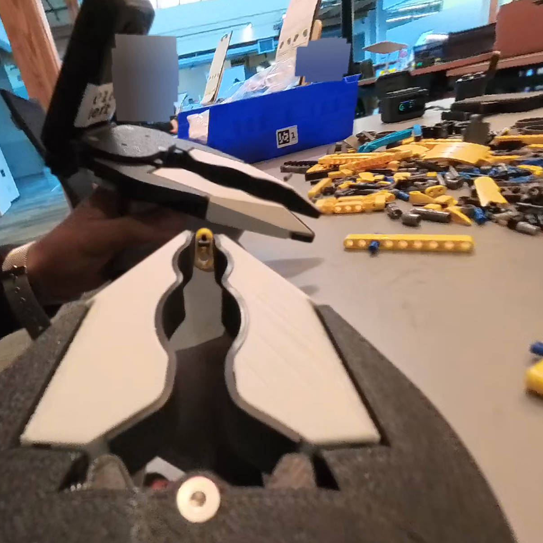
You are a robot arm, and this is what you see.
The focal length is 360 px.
- Is the surface at (309, 252) set back farther from the camera than the surface at (445, 72)?
= No
- Is the surface at (530, 310) set back farther from the camera than the surface at (236, 369)?
= Yes
- Is the surface at (292, 390) set back farther from the camera than the surface at (294, 493)?
= Yes
- how far away is the surface at (530, 310) from the surface at (199, 432)
Report lengths in m. Just the number.
= 0.150
- What depth does the camera see the surface at (199, 432) at in m? Just the number.
= 0.131
- How far apart are the surface at (294, 493) and the surface at (445, 72) in real space, point to point in m? Just the number.
= 2.909
